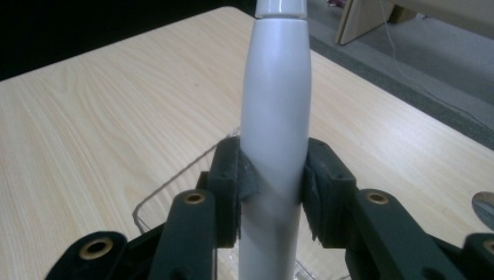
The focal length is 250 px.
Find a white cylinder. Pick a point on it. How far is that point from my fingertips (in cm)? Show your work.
Where the fingertips would meet: pixel (266, 154), depth ≈ 11.2 cm
White cylinder: pixel (276, 79), depth ≈ 7.9 cm
Forward = object depth - fingertip depth = 7.9 - 11.2 = -3.3 cm
Right of the fingertips ≈ 0.1 cm
Down from the fingertips ≈ -2.5 cm
Distance = sqrt(forward^2 + right^2 + down^2) = sqrt((-3.3)^2 + 0.1^2 + (-2.5)^2) = 4.1 cm
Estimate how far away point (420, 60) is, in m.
1.533
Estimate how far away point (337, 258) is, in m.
0.223
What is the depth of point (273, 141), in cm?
8.3
